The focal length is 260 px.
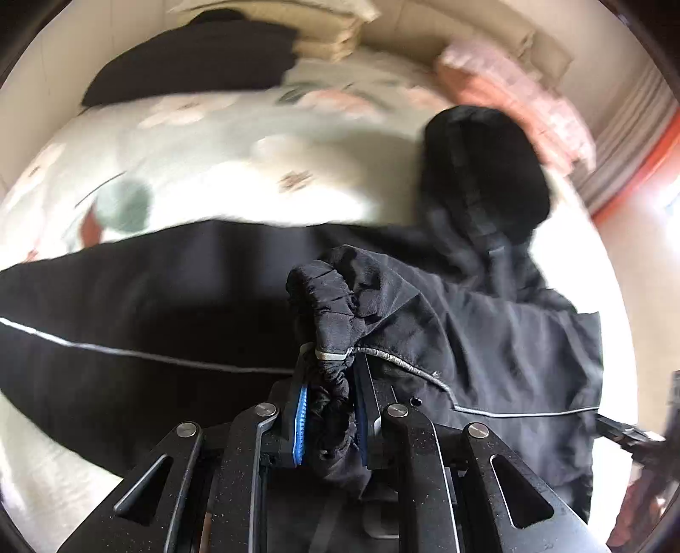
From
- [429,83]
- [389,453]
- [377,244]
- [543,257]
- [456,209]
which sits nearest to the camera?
[389,453]

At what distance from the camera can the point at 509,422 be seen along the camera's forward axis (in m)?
0.163

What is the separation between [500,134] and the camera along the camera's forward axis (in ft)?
0.982

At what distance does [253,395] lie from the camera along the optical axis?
130 mm

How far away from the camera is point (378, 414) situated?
0.237 ft

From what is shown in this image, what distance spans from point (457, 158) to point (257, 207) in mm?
249

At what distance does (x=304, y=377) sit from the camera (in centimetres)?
8.9

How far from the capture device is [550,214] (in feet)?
0.939

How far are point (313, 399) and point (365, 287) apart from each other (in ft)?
0.163

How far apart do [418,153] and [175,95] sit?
0.528 m

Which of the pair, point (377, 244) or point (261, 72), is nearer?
point (377, 244)

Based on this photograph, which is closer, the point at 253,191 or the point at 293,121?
the point at 253,191

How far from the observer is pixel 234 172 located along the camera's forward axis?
11.24 inches

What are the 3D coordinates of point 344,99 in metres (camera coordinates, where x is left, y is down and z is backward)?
(-0.019, -0.399, -0.452)

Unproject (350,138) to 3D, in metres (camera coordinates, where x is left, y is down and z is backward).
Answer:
(-0.024, -0.241, -0.372)

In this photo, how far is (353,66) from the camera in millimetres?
626

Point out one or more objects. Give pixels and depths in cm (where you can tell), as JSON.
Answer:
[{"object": "dark garment", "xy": [191, 59]}, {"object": "pale floral cover", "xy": [204, 141], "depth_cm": 30.8}, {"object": "elastic sleeve cuff", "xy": [327, 306], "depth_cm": 9.7}]

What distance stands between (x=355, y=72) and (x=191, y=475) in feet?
2.925
